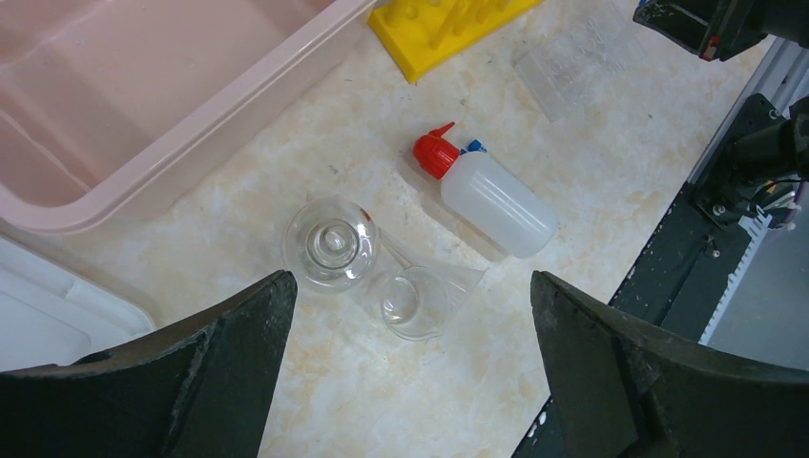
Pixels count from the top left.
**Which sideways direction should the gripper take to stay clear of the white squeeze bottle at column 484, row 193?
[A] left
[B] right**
A

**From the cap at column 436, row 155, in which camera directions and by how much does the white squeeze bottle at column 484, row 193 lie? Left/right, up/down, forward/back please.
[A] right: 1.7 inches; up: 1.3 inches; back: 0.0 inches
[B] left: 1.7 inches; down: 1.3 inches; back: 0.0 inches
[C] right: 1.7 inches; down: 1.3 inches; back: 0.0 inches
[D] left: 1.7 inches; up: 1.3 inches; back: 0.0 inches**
C

